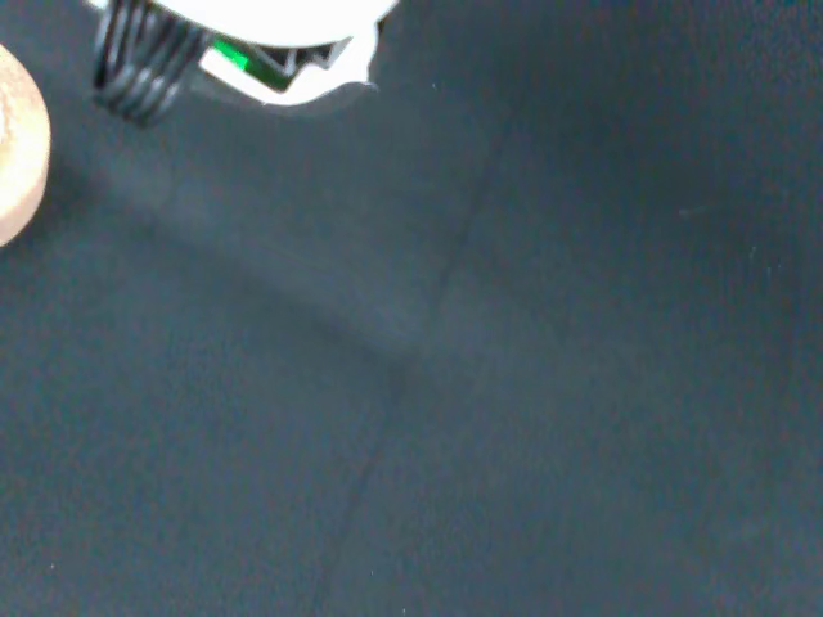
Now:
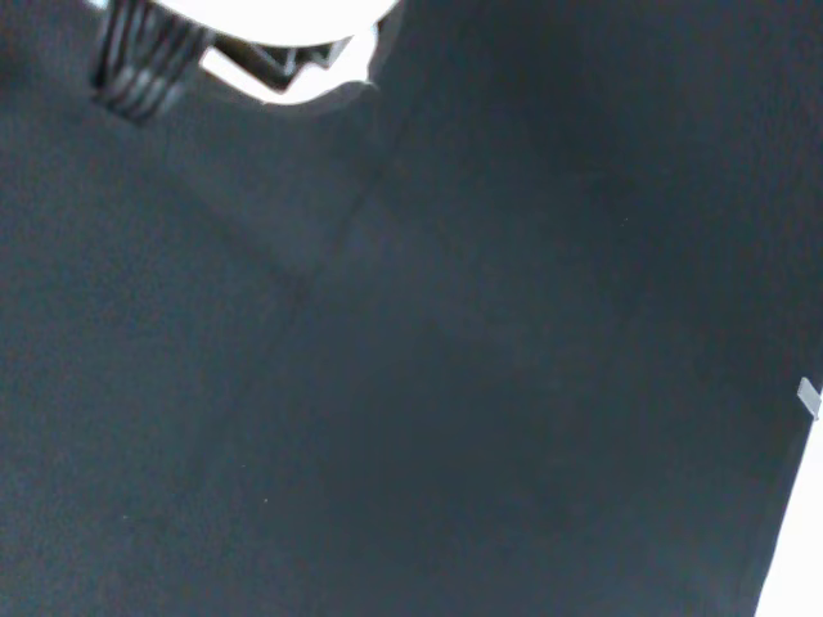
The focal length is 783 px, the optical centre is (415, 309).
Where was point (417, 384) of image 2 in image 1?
[552, 460]
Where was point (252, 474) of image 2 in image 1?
[383, 582]
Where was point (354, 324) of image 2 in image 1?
[467, 401]
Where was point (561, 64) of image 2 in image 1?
[637, 105]
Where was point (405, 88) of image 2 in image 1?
[474, 153]
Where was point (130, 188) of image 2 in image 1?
[210, 291]
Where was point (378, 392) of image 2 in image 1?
[509, 473]
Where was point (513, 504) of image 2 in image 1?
[701, 590]
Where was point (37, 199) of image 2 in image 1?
[120, 315]
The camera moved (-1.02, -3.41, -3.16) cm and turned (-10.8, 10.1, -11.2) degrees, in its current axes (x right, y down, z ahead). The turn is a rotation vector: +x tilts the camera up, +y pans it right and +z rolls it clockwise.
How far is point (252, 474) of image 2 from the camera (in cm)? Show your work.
Match in image 1: (383, 582)
Lens distortion: small
Without the rotation = (383, 582) rotated by (10.8, -10.1, 11.2) degrees = (209, 406)
Shift in y = 406 - 474 = -68 px
Pixels from centre = 406 - 309 = 97 px
Depth = (focal length * move down - pixels from centre * move ahead) / shift = (783 * (-3.41) - 97 * (-3.16)) / (-68) = (-2670.03 - (-306.52)) / (-68) = -2363.51 / (-68) = 34.8 cm
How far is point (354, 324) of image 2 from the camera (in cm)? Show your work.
Match in image 1: (467, 401)
Lens distortion: small
Without the rotation = (467, 401) rotated by (10.8, -10.1, 11.2) degrees = (325, 248)
Shift in y = 248 - 324 = -76 px
Pixels from centre = 248 - 309 = -61 px
Depth = (focal length * move down - pixels from centre * move ahead) / shift = (783 * (-3.41) - (-61) * (-3.16)) / (-76) = (-2670.03 - 192.76) / (-76) = -2862.79 / (-76) = 37.7 cm
